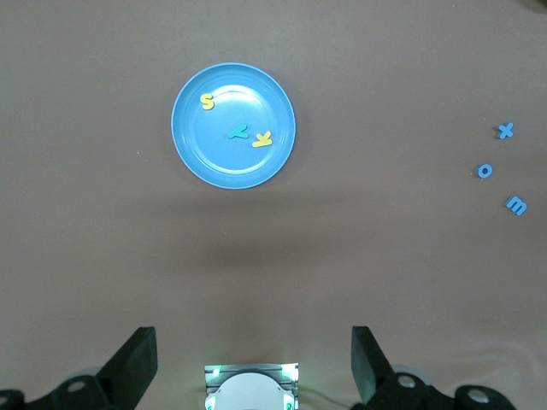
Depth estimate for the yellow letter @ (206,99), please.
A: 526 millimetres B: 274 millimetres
A
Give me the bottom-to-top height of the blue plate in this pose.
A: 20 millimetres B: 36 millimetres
A
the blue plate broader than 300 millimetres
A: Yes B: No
B
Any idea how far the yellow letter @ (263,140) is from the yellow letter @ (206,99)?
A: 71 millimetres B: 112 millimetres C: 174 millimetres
B
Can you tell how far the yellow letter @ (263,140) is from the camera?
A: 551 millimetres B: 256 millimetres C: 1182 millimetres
A
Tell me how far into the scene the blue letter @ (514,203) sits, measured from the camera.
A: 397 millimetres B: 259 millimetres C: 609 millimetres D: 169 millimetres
C
